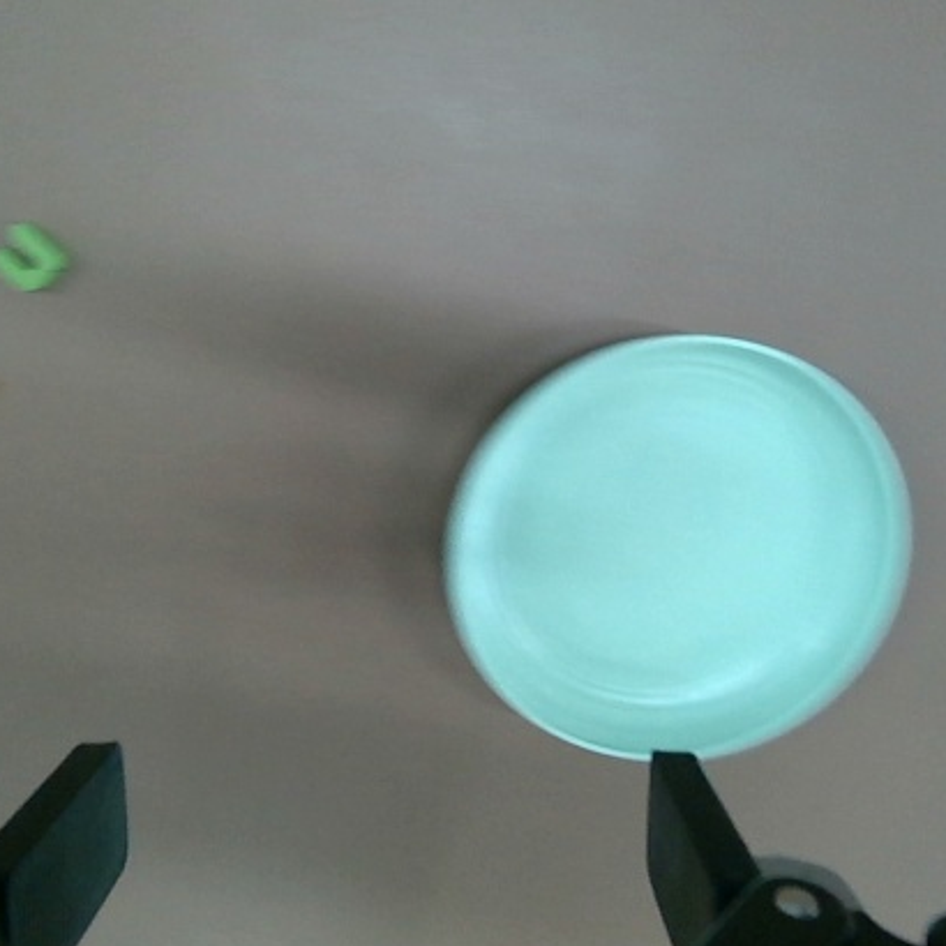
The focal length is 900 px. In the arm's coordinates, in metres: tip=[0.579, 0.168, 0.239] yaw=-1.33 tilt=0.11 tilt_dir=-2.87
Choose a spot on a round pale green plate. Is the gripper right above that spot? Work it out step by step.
Round pale green plate: at (674, 550)
Going straight down, the gripper lands at: (421, 454)
Error right in the picture: about 0.115 m
Error up in the picture: about -0.046 m
Picture right, in the arm's axes = (cos(yaw), sin(yaw)) = (cos(-1.33), sin(-1.33)) = (0.238, -0.971)
Picture up, in the arm's axes = (-sin(yaw), cos(yaw)) = (0.971, 0.238)
Move = error right * picture right + error up * picture up = 0.115 * (0.238, -0.971) + (-0.046) * (0.971, 0.238) = (-0.017, -0.123) m
Target = tip + move = (0.579, 0.168) + (-0.017, -0.123) = (0.562, 0.045) m
Length of the move = sqrt((-0.017)^2 + (-0.123)^2) = 0.124 m
Lined up (within 0.02 m)? 0.124 >= 0.02, so no
